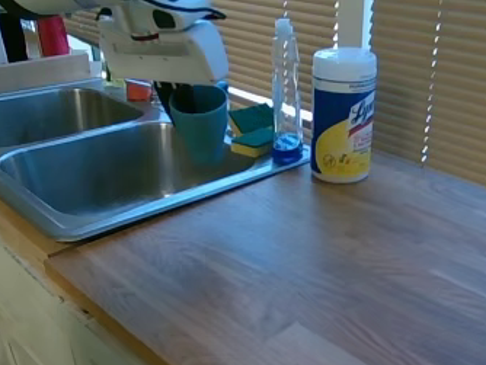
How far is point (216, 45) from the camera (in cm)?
75.4
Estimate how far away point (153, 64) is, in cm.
80.2
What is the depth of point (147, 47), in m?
0.790
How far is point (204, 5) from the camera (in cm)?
73.6
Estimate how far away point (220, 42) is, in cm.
76.0
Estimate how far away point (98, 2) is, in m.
0.646
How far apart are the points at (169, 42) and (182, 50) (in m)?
0.021
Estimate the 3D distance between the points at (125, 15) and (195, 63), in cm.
10.2
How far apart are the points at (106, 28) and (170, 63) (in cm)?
11.0
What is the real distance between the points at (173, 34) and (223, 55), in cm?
6.9
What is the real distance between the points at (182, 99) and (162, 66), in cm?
5.5
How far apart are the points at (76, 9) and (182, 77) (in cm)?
16.6
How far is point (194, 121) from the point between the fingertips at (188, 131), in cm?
2.1
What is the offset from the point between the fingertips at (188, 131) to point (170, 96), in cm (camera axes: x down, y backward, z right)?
-4.0, 4.6, -1.7
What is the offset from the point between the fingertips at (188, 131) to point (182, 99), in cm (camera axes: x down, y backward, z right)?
-3.3, 5.5, 0.2
